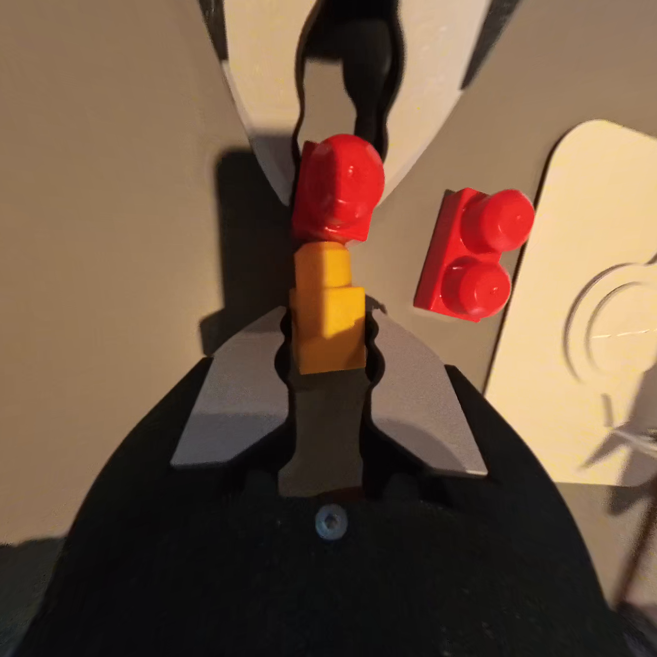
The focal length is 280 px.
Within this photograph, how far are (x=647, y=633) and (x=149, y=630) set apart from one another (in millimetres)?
432

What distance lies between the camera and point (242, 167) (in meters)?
0.134

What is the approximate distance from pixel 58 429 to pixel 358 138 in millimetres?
195

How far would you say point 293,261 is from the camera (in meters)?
0.146

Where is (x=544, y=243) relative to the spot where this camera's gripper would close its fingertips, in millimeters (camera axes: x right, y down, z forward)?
(128, -43, 20)

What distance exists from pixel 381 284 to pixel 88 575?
14.7 cm

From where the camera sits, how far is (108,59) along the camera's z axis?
11.8 centimetres

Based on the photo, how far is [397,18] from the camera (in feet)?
0.267

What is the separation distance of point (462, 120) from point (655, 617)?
444mm

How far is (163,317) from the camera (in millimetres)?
141

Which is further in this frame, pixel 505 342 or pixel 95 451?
pixel 505 342

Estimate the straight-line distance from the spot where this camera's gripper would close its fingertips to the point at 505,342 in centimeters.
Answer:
11.5

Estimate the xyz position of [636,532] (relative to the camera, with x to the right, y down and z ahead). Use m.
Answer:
(0.252, 0.167, 0.226)

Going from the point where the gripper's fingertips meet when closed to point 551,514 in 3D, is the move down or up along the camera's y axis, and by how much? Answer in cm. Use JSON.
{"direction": "down", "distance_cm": 4.6}

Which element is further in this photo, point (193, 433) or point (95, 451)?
point (95, 451)

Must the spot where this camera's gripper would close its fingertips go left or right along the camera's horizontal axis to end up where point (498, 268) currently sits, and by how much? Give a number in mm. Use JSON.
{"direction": "right", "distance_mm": 77}

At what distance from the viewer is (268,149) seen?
0.108 metres

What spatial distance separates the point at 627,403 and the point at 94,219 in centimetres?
33.8

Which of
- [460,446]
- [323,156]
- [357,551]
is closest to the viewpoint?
[357,551]

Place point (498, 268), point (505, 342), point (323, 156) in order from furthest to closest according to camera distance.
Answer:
point (505, 342), point (498, 268), point (323, 156)

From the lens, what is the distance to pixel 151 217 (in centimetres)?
13.2

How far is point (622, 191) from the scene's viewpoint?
0.167 m

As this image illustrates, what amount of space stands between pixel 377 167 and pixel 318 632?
11.0cm

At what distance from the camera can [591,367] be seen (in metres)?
0.180

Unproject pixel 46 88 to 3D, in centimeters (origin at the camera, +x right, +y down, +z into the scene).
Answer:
(-11.9, -10.1, 11.6)

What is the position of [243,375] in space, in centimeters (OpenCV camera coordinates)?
(-2.7, 1.5, 8.7)
